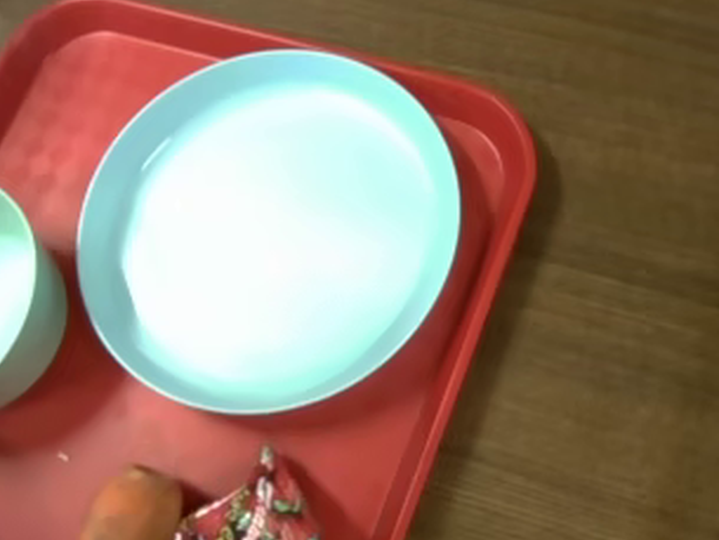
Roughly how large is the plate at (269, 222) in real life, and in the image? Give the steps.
Actual size ~ 18.5 cm
Edges: (129, 370), (406, 93)
Size in pixels = sqrt((406 - 129)**2 + (370 - 93)**2) = 392 px
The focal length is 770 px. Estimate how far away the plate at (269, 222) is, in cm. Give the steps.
Depth = focal length * actual size / size in pixels = 770 * 18.5 / 392 = 36.3 cm
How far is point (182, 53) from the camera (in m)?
0.414
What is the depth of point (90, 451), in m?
0.361
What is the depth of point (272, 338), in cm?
36.1
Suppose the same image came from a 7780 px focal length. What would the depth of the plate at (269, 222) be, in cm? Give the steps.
Depth = focal length * actual size / size in pixels = 7780 * 18.5 / 392 = 367.2 cm
